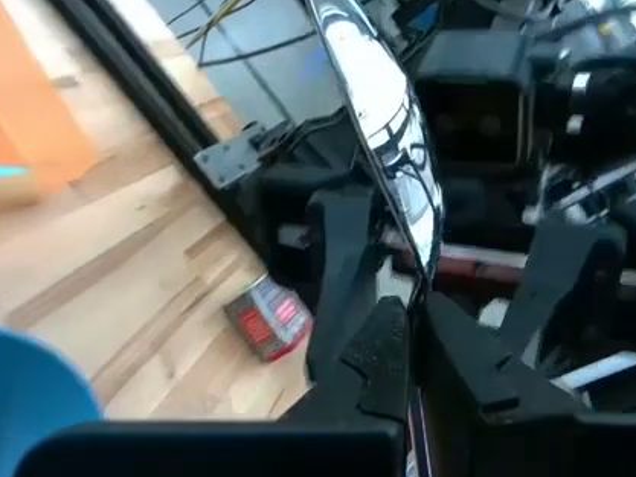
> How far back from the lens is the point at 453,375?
roughly 6.8 centimetres
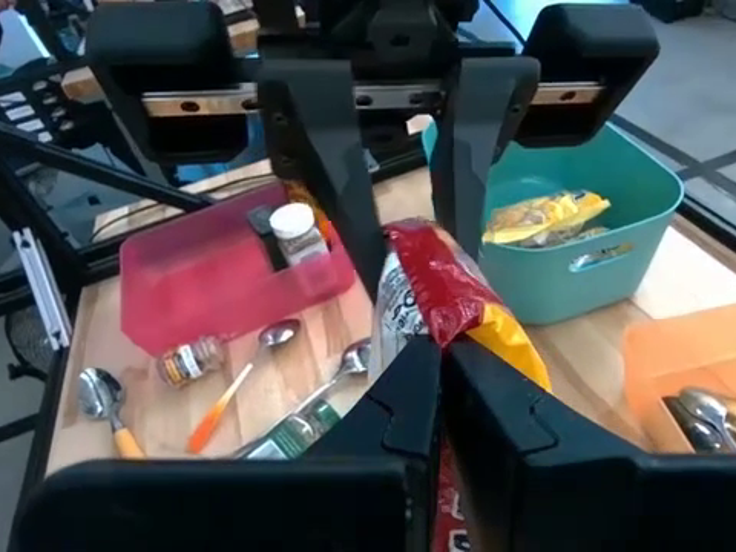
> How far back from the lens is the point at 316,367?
roughly 51.8 centimetres
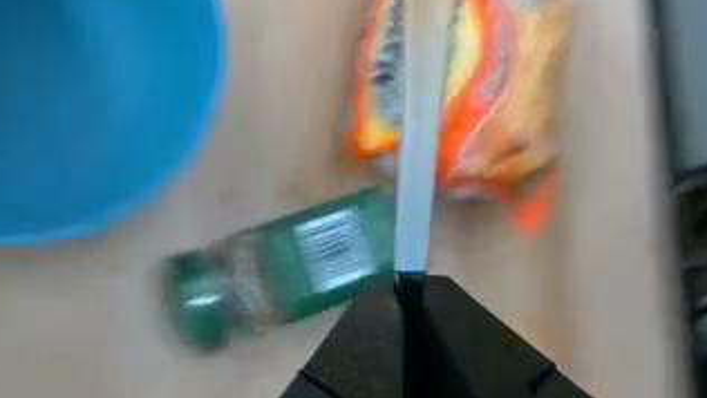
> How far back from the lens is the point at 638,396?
roughly 39.6 centimetres
